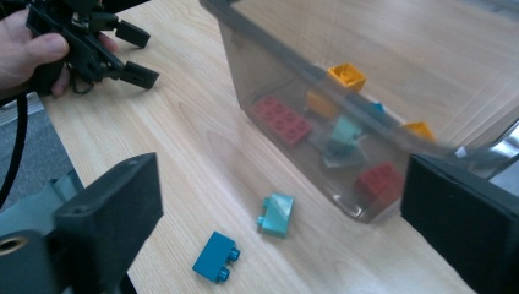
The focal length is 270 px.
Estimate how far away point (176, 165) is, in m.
0.262
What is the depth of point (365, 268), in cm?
20.2
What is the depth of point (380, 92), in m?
0.292
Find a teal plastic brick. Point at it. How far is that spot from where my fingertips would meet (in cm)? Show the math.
Where the fingertips would meet: pixel (279, 162), depth ≈ 11.2 cm
Teal plastic brick: pixel (273, 222), depth ≈ 21.0 cm
Forward = object depth - fingertip depth = 21.0 - 11.2 = 9.8 cm
Right of the fingertips ≈ 0.3 cm
Down from the fingertips ≈ 5.3 cm
Total distance = √(forward² + right² + down²) = √(9.8² + 0.3² + 5.3²) = 11.1 cm
